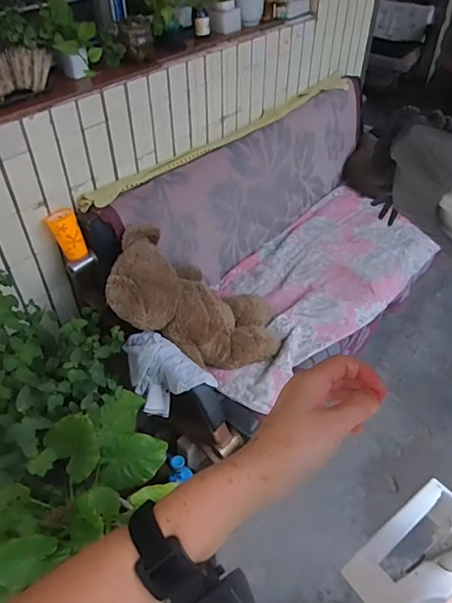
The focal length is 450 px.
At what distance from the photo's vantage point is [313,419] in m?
0.337

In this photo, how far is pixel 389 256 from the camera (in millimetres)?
1860

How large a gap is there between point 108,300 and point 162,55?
30.03 inches

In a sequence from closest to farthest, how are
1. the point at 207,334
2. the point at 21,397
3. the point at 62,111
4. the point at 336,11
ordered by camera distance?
1. the point at 21,397
2. the point at 62,111
3. the point at 207,334
4. the point at 336,11

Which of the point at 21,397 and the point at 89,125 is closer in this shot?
the point at 21,397

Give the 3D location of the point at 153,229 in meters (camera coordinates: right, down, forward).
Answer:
(-0.218, -0.217, 1.368)

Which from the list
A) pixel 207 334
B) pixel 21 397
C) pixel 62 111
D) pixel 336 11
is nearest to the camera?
pixel 21 397

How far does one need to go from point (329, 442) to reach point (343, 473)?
1.440 metres

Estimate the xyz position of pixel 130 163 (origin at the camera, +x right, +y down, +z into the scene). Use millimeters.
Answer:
(-302, -435, 1436)

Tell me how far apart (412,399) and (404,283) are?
1.533ft

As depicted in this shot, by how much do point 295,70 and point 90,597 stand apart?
6.284 feet

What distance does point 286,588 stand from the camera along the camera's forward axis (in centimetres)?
138.1

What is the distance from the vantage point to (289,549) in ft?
4.638

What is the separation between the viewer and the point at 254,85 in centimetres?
169.2

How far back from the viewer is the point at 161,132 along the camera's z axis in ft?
4.802

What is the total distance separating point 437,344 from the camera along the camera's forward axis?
2.034 meters

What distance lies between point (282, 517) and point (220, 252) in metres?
0.928

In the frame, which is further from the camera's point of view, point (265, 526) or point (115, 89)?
point (265, 526)

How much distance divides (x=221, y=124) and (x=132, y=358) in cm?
90.4

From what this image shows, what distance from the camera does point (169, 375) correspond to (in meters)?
1.268

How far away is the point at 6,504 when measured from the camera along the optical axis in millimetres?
1101

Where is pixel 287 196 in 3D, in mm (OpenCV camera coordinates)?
(254, -434, 1885)

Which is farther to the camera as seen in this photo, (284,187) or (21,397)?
(284,187)
